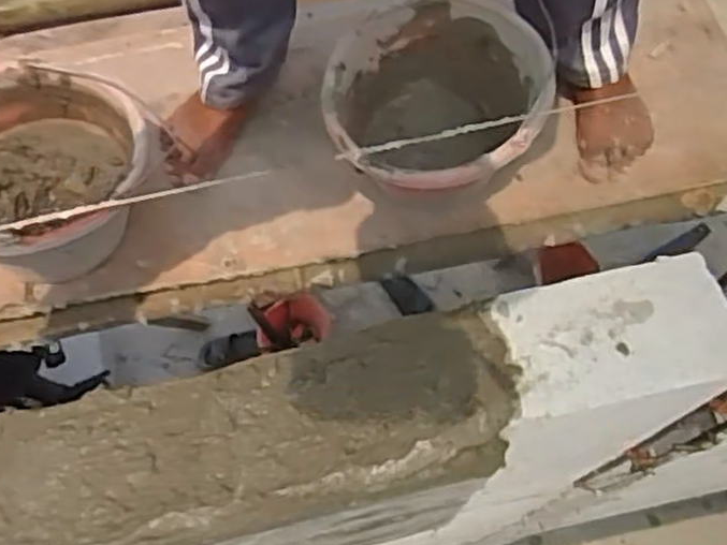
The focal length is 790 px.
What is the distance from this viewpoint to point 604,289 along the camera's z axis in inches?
18.18

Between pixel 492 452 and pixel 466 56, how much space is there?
0.62 m

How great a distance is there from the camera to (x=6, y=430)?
0.45 m

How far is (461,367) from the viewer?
1.466ft

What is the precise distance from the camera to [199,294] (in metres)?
0.95

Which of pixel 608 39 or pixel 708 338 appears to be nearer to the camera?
pixel 708 338

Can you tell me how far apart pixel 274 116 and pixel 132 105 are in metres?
0.23

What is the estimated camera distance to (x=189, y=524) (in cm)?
43.5

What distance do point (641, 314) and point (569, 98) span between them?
0.60 m

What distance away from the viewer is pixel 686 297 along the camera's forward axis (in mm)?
457

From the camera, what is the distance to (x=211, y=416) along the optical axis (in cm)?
45.0

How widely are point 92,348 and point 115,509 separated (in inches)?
98.56

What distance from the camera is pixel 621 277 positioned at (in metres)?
0.47

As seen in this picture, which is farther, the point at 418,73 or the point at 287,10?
the point at 418,73

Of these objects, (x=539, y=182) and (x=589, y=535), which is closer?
(x=539, y=182)

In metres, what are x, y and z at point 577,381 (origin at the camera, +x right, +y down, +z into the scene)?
(0.117, 0.059, 0.443)

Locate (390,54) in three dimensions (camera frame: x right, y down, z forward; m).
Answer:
(0.033, -0.267, 0.946)

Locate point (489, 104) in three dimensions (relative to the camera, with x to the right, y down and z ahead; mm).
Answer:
(160, -214, 992)

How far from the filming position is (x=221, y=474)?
435 millimetres

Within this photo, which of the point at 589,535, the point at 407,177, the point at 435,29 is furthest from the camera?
the point at 589,535

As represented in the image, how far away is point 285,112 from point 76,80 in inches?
10.51

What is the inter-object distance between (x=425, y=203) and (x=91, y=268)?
40.1 centimetres

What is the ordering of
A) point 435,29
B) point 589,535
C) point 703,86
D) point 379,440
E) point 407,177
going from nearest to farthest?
1. point 379,440
2. point 407,177
3. point 435,29
4. point 703,86
5. point 589,535
